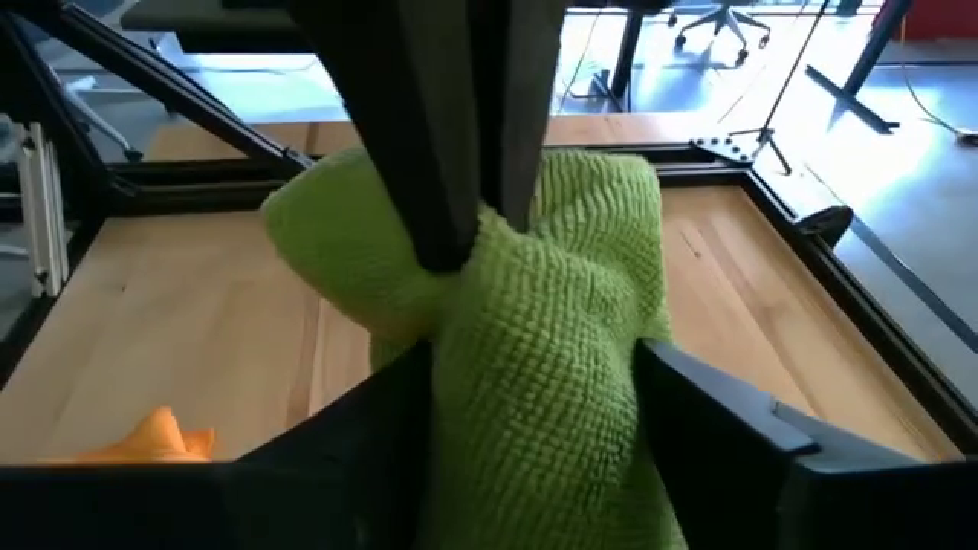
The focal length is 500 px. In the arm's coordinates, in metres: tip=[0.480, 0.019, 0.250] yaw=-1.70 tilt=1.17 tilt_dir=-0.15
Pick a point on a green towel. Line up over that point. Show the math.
Green towel: at (531, 320)
Where the gripper would land: (547, 360)
Gap right in the image ≈ -0.007 m
Gap up in the image ≈ -0.011 m (measured in the arm's xy plane; from this camera angle, the point appears above the landing spot)
Image right, in the arm's axes = (cos(yaw), sin(yaw)) = (cos(-1.70), sin(-1.70)) = (-0.129, -0.992)
Image up, in the arm's axes = (-sin(yaw), cos(yaw)) = (0.992, -0.129)
Move = gap right × image right + gap up × image up = -0.007 × (-0.129, -0.992) + (-0.011) × (0.992, -0.129) = (-0.010, 0.008) m
New position = tip + move = (0.480, 0.019) + (-0.010, 0.008) = (0.470, 0.027) m
Distance to move = √((-0.010)² + 0.008²) = 0.013 m
Lined up to begin with (within 0.02 m)? 0.013 < 0.02, so yes
